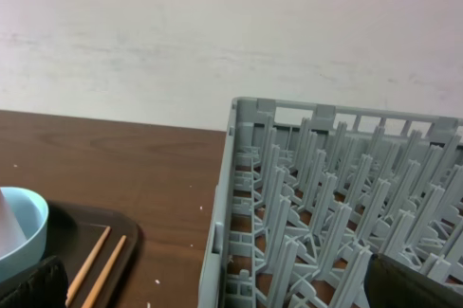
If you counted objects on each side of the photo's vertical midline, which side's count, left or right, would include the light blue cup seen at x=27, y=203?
left
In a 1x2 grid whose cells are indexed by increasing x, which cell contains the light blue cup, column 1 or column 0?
column 0
